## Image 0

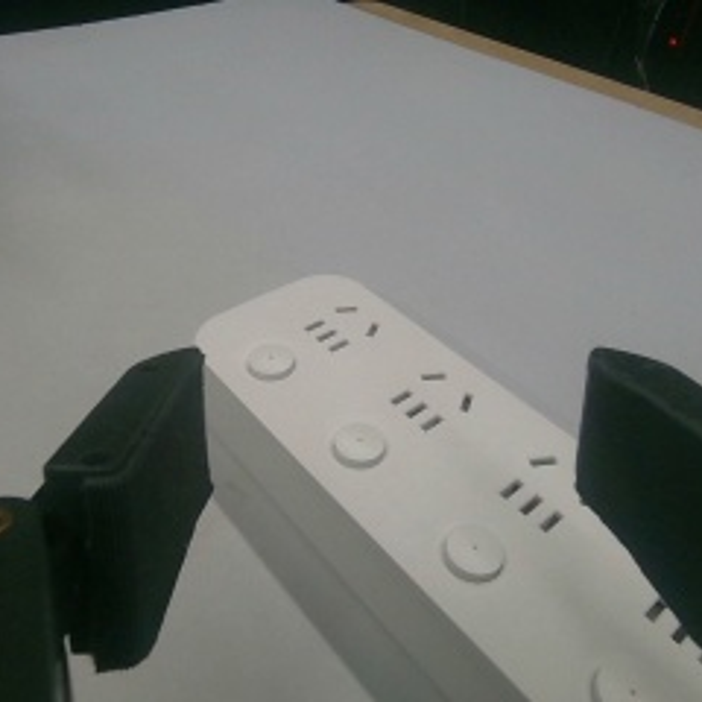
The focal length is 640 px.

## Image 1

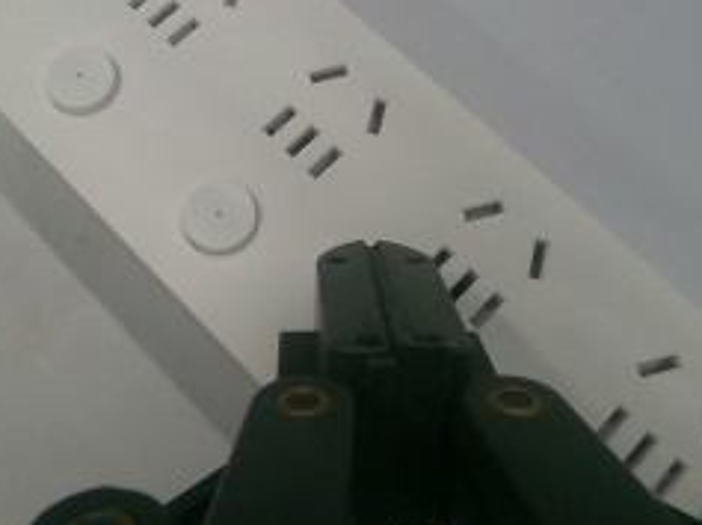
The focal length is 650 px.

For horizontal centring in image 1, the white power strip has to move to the right.
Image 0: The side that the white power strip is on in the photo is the right.
